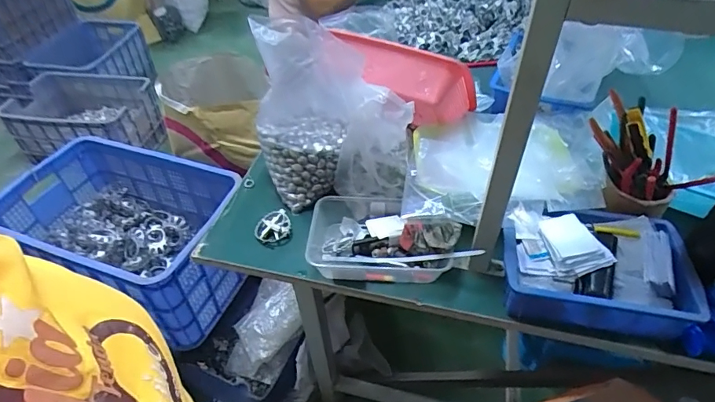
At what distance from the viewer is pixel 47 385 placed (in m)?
0.189

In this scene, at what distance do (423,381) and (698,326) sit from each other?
2.268 feet

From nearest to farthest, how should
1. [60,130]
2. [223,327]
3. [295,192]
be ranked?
1. [295,192]
2. [223,327]
3. [60,130]

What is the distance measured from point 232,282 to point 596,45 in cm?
101.1

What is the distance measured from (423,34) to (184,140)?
765mm

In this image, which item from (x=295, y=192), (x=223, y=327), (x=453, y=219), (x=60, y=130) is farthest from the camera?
(x=60, y=130)

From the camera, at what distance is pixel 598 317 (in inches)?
23.96

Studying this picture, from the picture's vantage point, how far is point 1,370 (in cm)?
17.8

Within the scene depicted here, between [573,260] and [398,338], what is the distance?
100.0cm

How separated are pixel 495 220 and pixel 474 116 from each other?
323 mm

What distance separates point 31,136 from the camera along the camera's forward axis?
2.052 meters

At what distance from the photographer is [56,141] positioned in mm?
2013

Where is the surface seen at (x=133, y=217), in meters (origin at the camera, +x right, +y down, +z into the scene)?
(-0.665, 0.050, 1.348)

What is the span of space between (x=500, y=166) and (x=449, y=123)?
32.5 centimetres

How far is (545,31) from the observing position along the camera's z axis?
43.5 cm

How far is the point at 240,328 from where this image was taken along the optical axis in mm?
1225

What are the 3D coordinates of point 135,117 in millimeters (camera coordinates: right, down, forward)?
(-1210, -456, 2469)

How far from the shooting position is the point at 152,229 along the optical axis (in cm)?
133.1

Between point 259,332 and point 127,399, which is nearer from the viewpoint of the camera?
point 127,399

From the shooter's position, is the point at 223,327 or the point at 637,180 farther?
the point at 223,327

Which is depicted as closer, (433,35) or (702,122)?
(702,122)

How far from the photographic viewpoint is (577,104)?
89.8 centimetres

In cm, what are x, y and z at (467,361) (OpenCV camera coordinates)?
(33.6, 49.3, 138.9)
